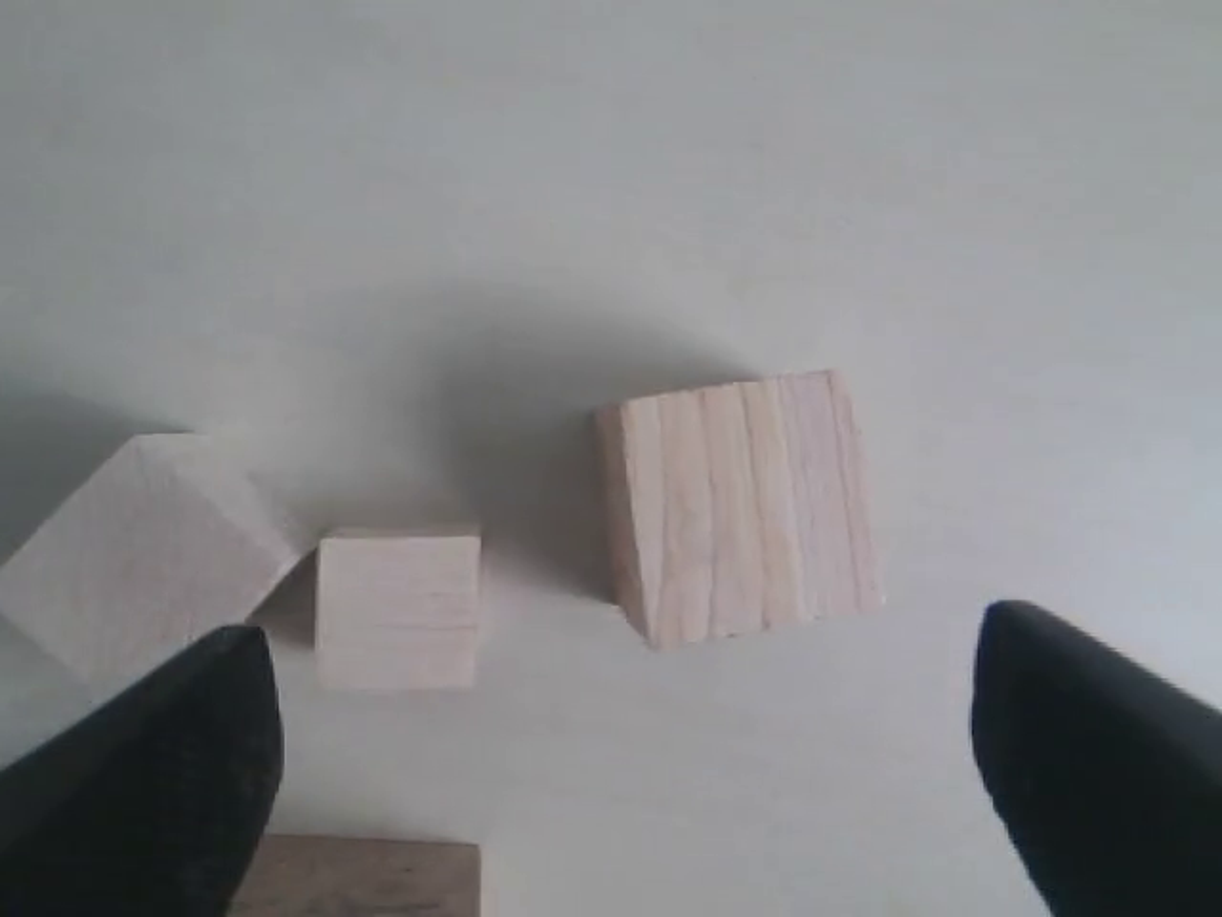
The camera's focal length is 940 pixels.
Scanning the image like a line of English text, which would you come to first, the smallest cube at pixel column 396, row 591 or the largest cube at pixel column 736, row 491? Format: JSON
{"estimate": "the smallest cube"}
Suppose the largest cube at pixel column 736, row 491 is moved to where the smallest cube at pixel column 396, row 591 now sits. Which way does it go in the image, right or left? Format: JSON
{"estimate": "left"}
